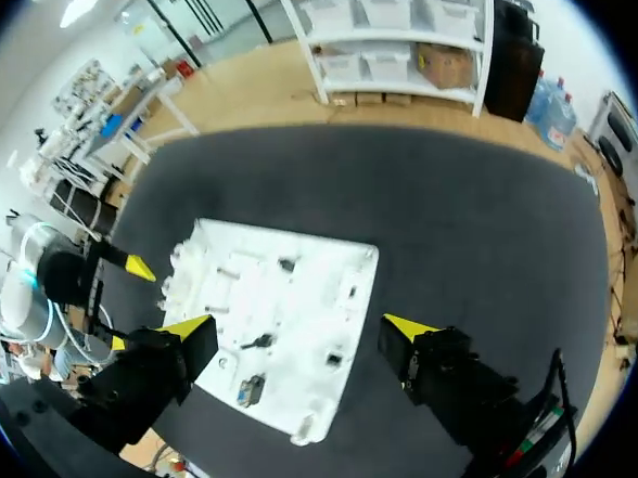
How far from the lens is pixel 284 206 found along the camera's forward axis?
32.4cm

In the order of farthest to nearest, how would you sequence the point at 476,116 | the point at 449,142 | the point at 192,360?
the point at 476,116 > the point at 449,142 > the point at 192,360

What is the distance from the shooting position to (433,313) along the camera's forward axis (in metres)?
0.222

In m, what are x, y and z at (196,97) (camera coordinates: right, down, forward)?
(-1.392, -1.663, 2.011)

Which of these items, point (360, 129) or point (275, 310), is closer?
point (275, 310)

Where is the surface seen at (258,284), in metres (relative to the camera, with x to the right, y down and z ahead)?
(-0.076, 0.058, 0.282)

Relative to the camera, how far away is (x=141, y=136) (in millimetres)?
2071

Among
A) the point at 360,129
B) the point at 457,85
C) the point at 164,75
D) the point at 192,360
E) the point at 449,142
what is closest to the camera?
the point at 192,360

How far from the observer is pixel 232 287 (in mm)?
289

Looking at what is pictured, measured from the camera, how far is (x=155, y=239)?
0.380m

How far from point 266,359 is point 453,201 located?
30.8cm

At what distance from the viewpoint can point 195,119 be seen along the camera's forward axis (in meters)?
1.773

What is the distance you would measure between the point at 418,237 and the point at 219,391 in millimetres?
329

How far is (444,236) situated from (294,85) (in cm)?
183.5

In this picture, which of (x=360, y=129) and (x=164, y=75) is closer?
(x=360, y=129)

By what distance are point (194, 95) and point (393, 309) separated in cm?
298.3

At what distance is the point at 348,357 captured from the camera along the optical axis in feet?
0.734

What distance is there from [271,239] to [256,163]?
156 mm

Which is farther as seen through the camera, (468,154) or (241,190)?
(241,190)

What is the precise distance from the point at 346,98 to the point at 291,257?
55.98 inches

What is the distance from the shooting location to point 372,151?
321 mm

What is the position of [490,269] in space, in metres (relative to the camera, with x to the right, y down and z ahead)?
(0.207, 0.036, 0.217)

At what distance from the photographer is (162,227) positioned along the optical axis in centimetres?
38.6
